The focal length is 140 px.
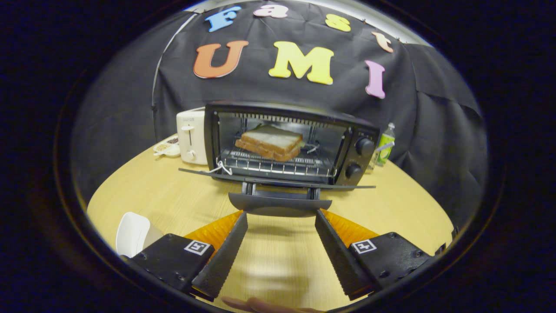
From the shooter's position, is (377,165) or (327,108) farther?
(327,108)

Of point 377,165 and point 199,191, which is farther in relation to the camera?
point 377,165

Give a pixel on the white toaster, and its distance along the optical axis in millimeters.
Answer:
[192, 137], 278 millimeters

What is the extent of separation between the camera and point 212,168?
238 mm

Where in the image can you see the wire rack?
(278,165)

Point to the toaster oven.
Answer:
(291, 145)

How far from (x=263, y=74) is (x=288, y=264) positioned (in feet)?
2.576

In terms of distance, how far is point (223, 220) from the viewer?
115mm

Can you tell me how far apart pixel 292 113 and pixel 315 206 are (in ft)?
0.484

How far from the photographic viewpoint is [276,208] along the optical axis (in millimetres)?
138

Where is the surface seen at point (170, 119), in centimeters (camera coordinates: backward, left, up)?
(-59.9, 63.4, 28.2)

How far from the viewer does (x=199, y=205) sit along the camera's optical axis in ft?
0.669

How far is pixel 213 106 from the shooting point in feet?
0.611

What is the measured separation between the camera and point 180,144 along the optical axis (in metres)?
0.292

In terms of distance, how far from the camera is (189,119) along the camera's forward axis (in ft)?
0.852

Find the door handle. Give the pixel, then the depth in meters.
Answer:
[280, 204], 0.137 meters

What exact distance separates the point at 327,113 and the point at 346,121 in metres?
0.035

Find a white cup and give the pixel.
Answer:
[132,234]

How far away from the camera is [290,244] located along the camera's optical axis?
0.160 m

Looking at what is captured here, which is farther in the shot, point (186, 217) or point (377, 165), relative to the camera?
point (377, 165)

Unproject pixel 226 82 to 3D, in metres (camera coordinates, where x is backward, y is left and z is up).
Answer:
(-0.570, 0.272, 0.456)

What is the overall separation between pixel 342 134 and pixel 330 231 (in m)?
0.176

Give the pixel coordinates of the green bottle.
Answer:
[384,148]
